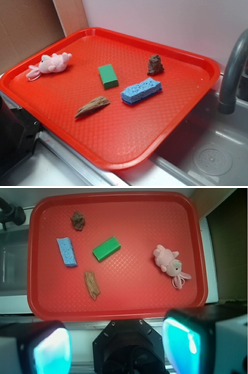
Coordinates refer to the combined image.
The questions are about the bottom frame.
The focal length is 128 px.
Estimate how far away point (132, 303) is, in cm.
29.8
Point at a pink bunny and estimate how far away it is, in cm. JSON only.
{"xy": [169, 261], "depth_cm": 28.0}
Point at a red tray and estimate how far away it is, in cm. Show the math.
Pixel: (116, 314)
Endpoints: (28, 259), (201, 251)
Apparent size = √((201 - 28)² + (259 - 251)²) = 173 px
Actual size ≈ 41.2 cm
Distance = focal length · actual size / apparent size = 128 · 41.2 / 173 = 30.5 cm
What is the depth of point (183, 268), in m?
0.30
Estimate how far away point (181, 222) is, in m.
0.32
